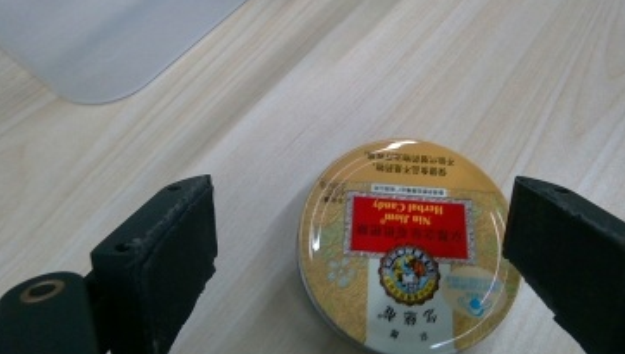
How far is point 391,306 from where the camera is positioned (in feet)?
0.357

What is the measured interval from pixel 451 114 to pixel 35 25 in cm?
20.5

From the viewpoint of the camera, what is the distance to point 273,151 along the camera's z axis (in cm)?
15.7

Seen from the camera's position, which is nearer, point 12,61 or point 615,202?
point 615,202

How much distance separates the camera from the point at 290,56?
177 mm

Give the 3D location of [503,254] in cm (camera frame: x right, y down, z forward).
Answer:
(5.7, 2.3, 11.0)

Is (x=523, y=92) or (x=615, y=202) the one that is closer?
(x=615, y=202)

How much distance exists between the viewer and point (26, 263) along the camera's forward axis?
0.466 ft

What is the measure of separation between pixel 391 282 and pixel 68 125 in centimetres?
15.0

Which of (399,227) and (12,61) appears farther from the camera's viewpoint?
(12,61)

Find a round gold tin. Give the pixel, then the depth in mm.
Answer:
[406,246], 116 mm

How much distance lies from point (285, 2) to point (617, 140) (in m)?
0.167

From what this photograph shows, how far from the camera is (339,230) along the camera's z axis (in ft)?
0.390

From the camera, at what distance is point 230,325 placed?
0.431 feet

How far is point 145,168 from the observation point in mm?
156

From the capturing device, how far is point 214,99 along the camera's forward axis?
168 millimetres

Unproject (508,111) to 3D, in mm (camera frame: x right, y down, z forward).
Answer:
(87, -29, 163)

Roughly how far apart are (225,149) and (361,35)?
0.283ft
